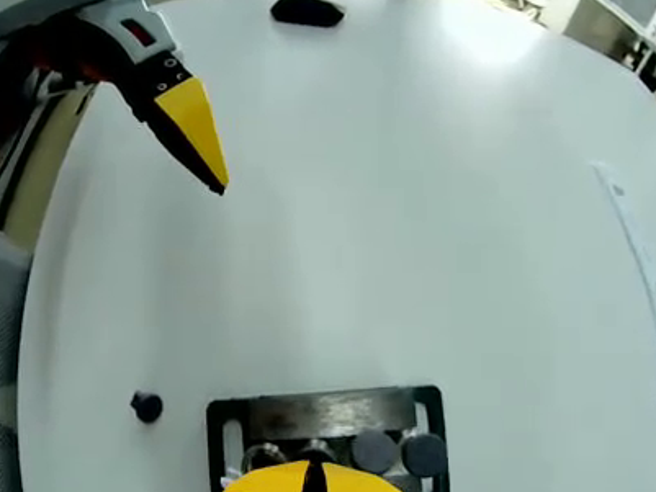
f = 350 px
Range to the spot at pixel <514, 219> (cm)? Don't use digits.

Twenty-six centimetres.

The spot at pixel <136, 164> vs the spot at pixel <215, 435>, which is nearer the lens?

The spot at pixel <215, 435>.

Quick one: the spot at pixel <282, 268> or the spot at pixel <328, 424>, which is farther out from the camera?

The spot at pixel <282, 268>.

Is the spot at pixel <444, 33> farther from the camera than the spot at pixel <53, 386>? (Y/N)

Y.

